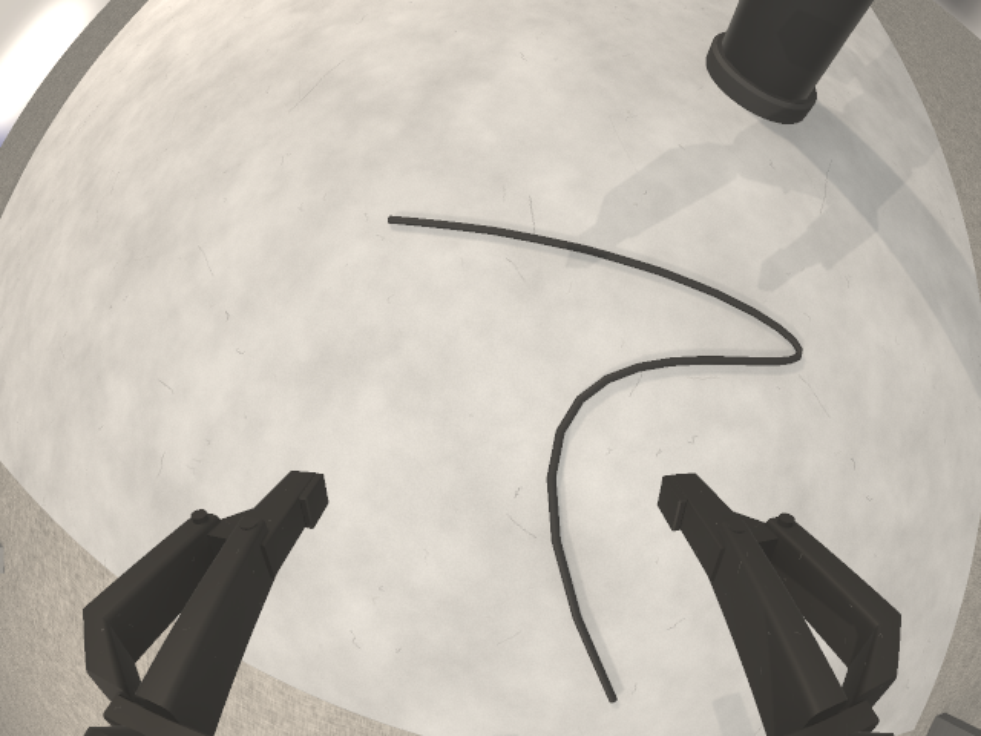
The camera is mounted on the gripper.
> How much approach distance remains between the fingertips and point (103, 282)?
142 millimeters
> How much approach distance remains between the fingertips and point (931, 534)?
28 millimeters
> How much approach distance remains between the fingertips and point (621, 575)?
46 millimeters
> how far up or down should you move the gripper, in its own frame, to line up on point (103, 282)?
up 64 millimeters
